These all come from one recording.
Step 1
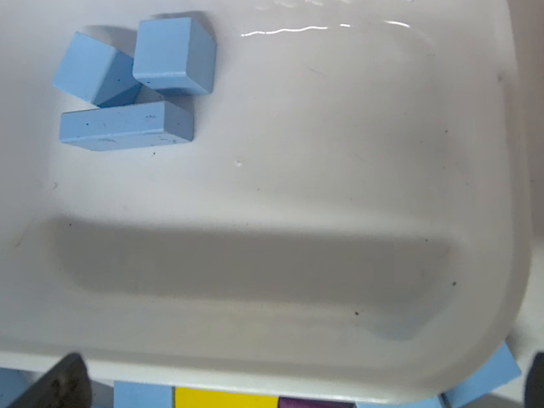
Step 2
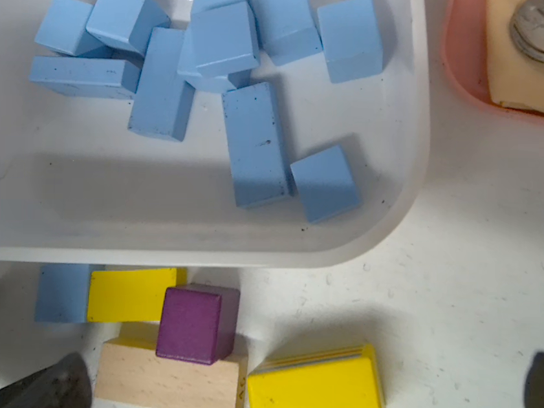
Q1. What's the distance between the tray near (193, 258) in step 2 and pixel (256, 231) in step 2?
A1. Approximately 7 centimeters.

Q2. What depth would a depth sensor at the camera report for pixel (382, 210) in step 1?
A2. Approximately 21 centimeters.

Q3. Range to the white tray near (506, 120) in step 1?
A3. Approximately 13 centimeters.

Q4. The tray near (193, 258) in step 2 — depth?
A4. Approximately 18 centimeters.

